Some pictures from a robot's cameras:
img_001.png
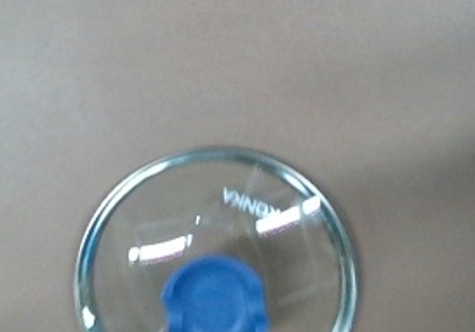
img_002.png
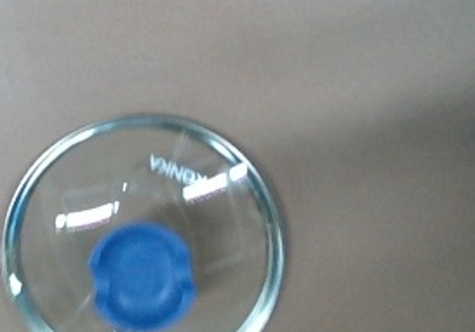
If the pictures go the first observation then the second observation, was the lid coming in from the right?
yes

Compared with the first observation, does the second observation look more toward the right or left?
right

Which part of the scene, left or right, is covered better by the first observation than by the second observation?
left

